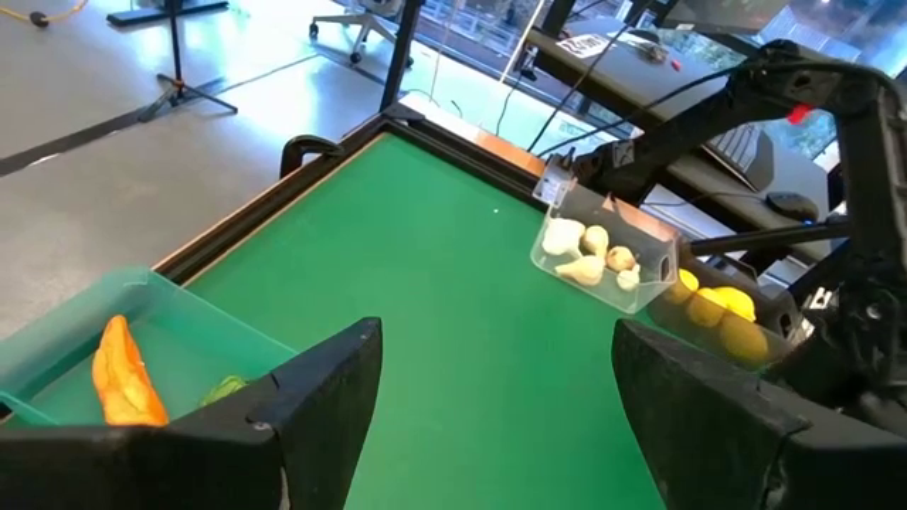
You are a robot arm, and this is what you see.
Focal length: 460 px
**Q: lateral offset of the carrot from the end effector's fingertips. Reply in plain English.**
Around 25.8 cm left.

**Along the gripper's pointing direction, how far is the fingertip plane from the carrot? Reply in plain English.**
18.9 cm in the pointing direction.

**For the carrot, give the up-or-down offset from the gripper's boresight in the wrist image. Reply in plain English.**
Around 16.3 cm down, I think.

